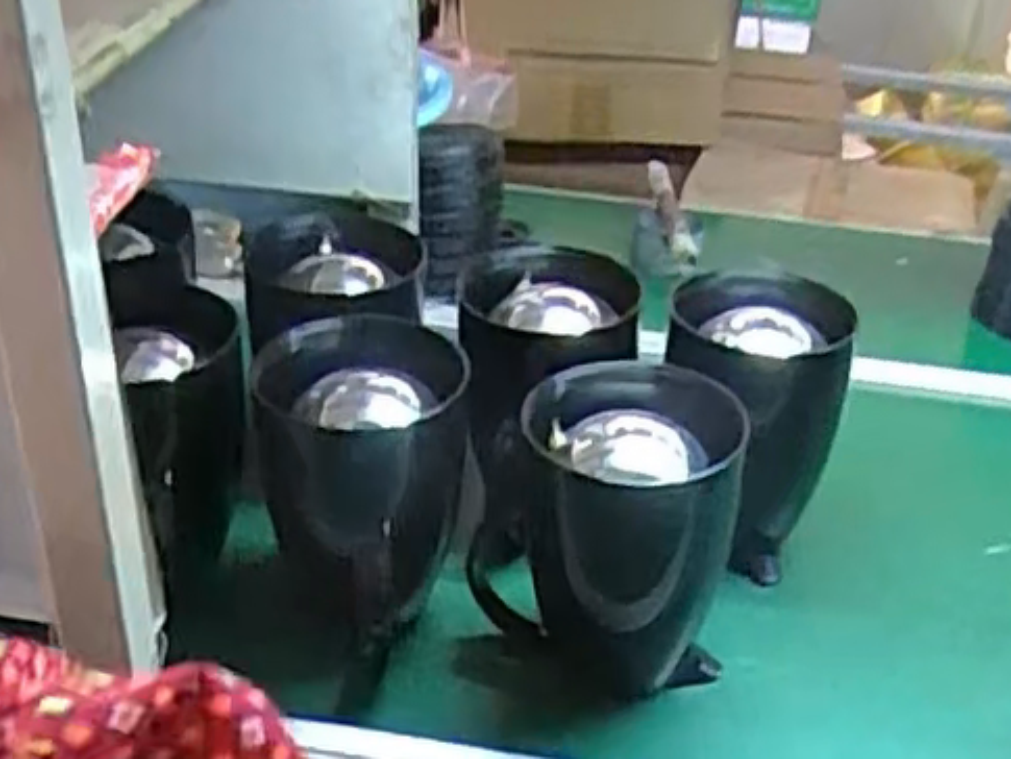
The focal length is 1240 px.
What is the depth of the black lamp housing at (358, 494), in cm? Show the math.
Edges: (358, 314), (360, 635)
Physical size ≈ 20.4 cm
Size in the image = √((360 - 358)² + (635 - 314)²) = 321 px
Distance from the camera = focal length · physical size / size in the image = 1240 · 20.4 / 321 = 78.8 cm
